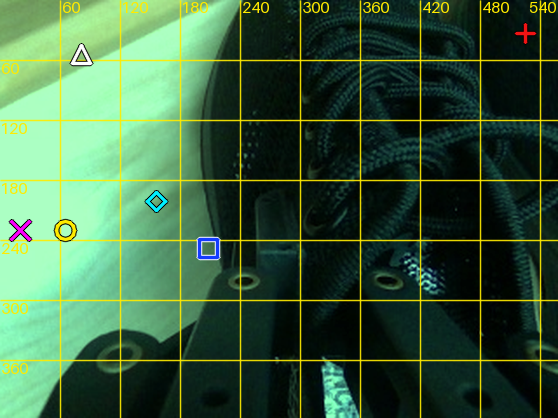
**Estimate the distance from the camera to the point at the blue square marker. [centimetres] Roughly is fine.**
about 17 cm

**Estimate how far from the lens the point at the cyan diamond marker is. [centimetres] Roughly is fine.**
about 17 cm

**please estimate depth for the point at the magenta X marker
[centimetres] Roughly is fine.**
about 16 cm

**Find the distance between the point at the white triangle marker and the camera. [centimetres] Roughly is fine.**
about 17 cm

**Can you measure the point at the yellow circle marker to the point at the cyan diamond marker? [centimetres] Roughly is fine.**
about 4 cm

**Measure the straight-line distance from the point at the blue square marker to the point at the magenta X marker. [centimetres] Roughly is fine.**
about 8 cm

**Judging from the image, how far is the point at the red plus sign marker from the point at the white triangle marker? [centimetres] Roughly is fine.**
about 20 cm

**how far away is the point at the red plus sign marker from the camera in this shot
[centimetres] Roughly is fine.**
about 17 cm

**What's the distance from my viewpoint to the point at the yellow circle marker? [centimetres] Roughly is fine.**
about 16 cm

